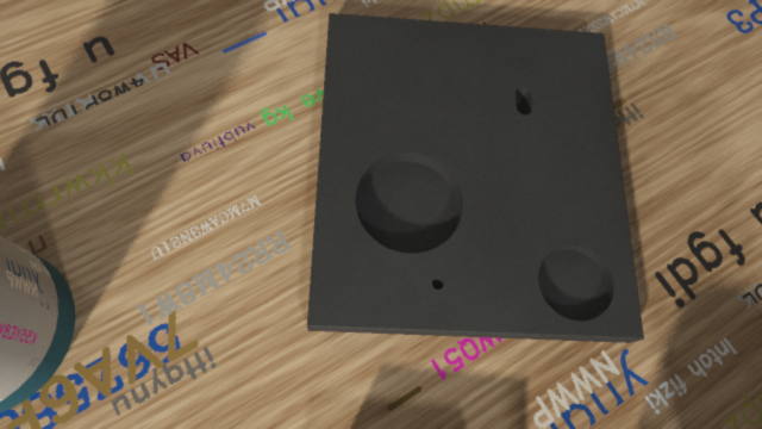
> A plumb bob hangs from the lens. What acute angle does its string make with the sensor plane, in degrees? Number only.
70
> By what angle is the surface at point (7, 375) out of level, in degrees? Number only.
90
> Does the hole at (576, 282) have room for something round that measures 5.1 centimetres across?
No.
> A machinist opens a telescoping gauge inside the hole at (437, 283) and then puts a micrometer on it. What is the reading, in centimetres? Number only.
0.5
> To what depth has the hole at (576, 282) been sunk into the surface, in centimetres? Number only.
0.6
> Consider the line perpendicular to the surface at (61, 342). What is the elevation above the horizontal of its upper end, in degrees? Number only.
0
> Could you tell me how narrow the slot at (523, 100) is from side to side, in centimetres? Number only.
0.7
